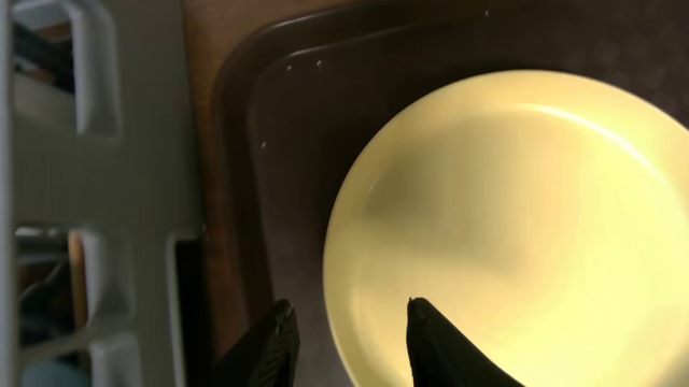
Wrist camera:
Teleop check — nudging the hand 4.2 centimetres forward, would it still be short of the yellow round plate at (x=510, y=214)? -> yes
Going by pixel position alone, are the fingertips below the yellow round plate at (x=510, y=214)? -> yes
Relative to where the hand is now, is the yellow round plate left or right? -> right
